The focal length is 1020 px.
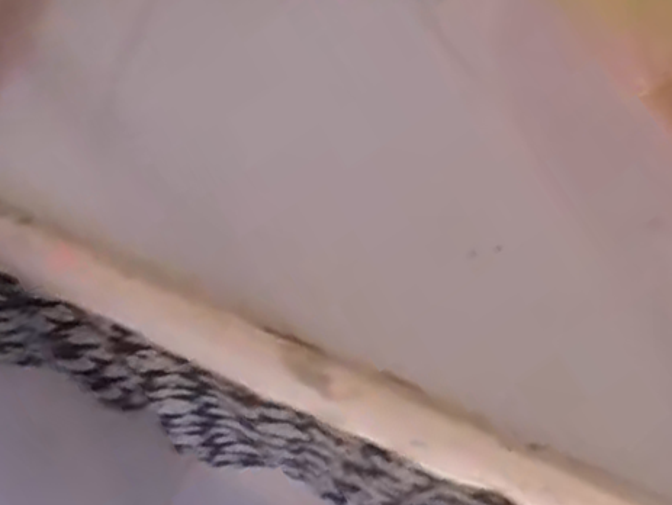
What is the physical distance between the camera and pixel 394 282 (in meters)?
0.61

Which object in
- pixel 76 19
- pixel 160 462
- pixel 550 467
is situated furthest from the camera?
pixel 160 462

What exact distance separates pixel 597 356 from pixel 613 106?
150 millimetres

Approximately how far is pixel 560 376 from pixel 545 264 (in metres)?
0.07

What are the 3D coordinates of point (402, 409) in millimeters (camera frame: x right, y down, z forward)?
(39, 92, 602)

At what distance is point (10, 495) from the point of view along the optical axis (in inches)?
53.38

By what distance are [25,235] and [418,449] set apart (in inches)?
10.84

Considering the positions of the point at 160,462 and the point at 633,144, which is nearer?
the point at 633,144

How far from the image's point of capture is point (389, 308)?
1.998ft

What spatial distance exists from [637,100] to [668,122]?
0.02 metres

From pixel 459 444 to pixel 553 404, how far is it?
6.3cm

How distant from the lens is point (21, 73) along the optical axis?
64.1cm

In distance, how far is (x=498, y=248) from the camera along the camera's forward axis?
2.026ft

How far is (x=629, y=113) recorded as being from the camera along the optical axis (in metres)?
0.61

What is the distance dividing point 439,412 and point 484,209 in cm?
12.6

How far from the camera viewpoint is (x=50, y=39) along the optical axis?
25.51 inches

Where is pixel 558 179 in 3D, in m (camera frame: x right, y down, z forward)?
(0.135, -0.044, 0.621)

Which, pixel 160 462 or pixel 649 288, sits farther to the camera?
pixel 160 462

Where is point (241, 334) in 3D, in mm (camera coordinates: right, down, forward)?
(-56, 49, 608)

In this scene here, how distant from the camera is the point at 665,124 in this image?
61.0cm

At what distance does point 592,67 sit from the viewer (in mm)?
622

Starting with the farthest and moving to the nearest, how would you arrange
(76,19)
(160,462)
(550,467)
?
1. (160,462)
2. (76,19)
3. (550,467)
